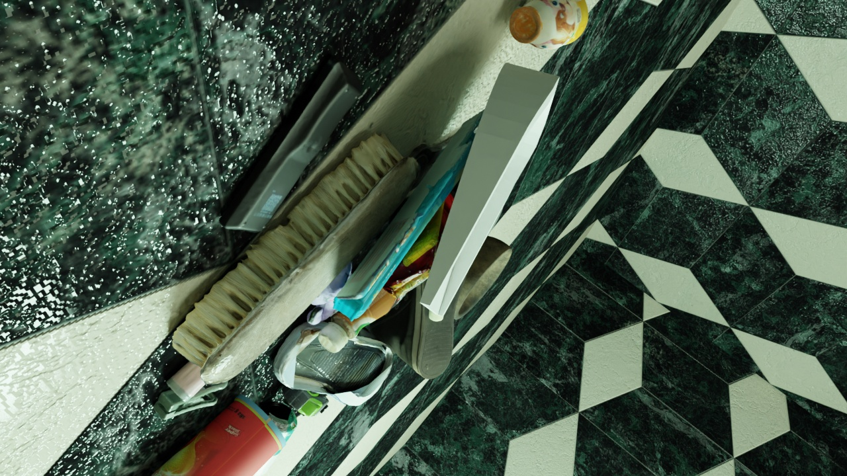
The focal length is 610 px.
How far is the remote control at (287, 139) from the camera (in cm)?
46.1
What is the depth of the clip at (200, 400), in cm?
58.8
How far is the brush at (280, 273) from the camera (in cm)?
54.3
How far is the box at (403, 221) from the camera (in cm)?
59.7
